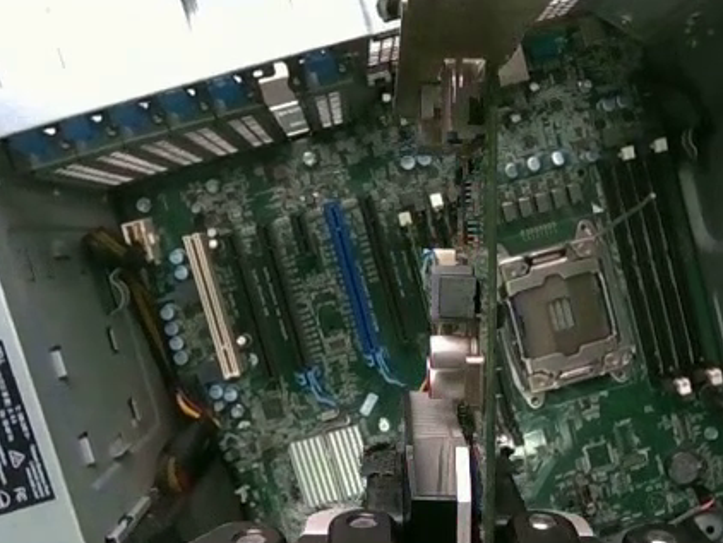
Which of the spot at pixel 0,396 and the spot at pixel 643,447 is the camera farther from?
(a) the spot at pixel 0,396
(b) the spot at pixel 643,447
(b)
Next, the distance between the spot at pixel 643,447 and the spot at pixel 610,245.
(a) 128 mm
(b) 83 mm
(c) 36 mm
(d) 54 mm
(a)
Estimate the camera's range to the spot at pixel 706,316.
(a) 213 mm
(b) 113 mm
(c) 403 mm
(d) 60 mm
(c)
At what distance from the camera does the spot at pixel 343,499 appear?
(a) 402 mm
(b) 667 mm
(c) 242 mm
(a)
